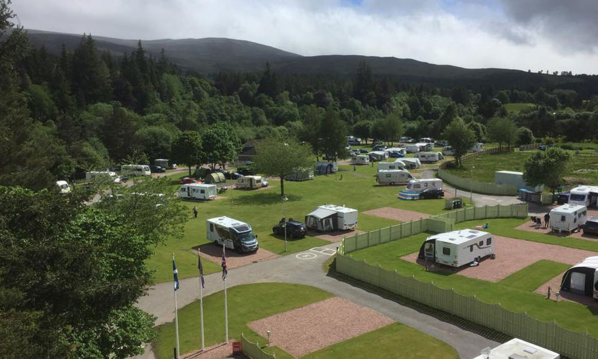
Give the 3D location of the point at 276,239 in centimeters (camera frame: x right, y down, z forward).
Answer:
(-177, 471, 3478)

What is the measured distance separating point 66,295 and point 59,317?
591 mm

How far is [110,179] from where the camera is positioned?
26.5 metres

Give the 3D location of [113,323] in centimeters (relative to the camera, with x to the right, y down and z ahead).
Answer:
(-598, 465, 1421)

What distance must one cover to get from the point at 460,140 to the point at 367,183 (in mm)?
22512

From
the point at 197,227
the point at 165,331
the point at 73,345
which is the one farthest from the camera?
the point at 197,227

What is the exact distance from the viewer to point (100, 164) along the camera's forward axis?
35.2 metres

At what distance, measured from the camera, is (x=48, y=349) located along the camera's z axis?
1042 centimetres

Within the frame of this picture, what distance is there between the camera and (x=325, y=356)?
17312 mm

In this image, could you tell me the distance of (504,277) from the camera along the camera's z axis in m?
25.0

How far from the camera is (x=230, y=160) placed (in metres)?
74.2

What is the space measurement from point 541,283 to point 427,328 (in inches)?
348

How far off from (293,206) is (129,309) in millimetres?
31907

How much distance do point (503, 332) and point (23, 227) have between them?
717 inches

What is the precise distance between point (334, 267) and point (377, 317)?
7251 mm

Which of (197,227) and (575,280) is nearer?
(575,280)

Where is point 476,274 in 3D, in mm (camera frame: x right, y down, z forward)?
(10347, 5513, 25562)

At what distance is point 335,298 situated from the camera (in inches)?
910

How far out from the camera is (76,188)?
16.4 m

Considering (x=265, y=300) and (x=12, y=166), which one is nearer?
(x=265, y=300)

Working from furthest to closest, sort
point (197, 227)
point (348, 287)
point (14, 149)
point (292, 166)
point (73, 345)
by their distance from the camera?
point (292, 166) > point (197, 227) > point (14, 149) > point (348, 287) > point (73, 345)

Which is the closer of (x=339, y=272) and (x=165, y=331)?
(x=165, y=331)

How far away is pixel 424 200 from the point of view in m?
48.6
